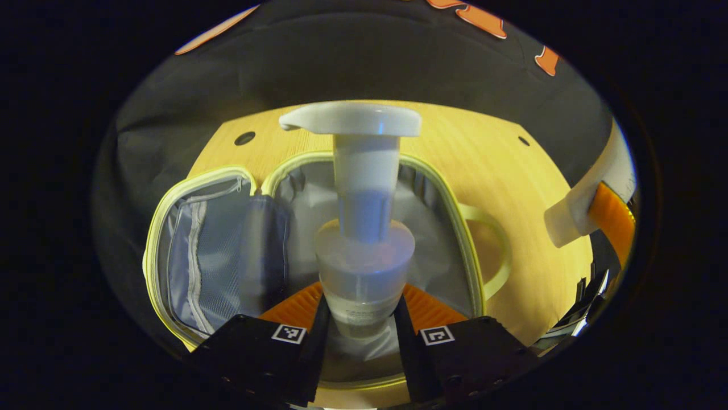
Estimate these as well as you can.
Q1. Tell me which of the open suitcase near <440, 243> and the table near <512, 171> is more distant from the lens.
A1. table

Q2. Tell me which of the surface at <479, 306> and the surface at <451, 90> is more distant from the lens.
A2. surface at <451, 90>

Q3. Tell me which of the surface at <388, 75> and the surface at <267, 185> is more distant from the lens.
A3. surface at <388, 75>

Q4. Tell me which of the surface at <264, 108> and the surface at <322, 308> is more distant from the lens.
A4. surface at <264, 108>

